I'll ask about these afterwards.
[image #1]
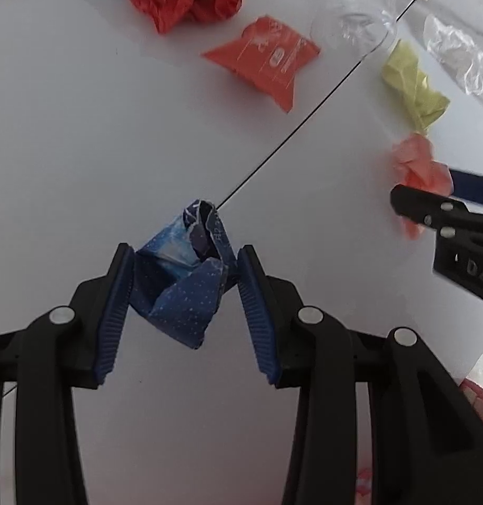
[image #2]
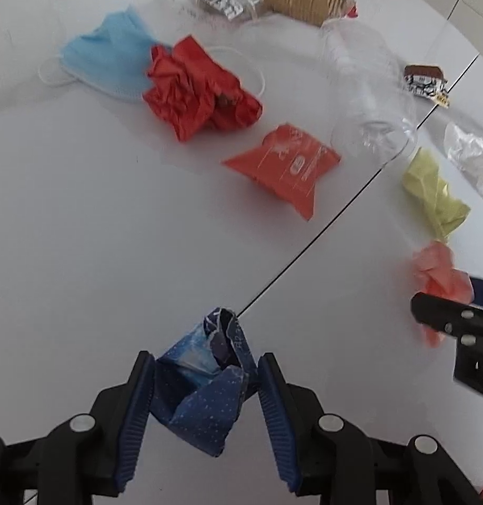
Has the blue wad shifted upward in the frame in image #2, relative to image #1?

no

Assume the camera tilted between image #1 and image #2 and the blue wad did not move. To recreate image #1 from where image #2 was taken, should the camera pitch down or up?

down

